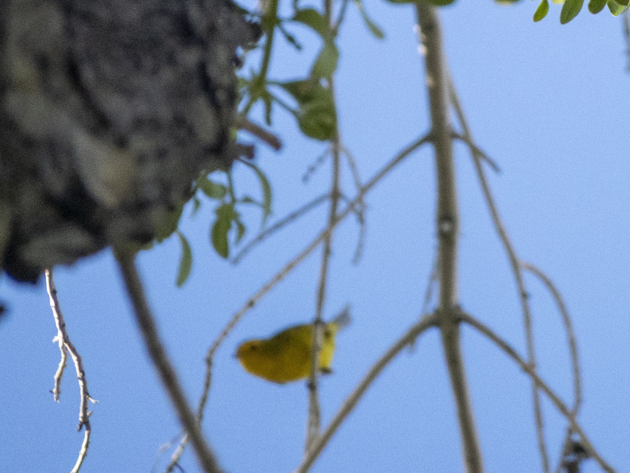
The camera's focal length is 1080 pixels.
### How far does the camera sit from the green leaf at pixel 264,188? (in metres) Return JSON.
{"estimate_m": 0.840}

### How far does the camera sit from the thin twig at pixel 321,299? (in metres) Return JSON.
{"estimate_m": 0.935}

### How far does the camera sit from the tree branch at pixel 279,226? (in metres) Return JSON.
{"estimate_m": 0.847}

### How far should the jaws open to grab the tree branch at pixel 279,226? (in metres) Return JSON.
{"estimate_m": 0.006}

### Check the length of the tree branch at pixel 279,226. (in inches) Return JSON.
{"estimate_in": 3.7}

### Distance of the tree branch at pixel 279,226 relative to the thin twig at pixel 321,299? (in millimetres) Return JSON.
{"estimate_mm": 113}

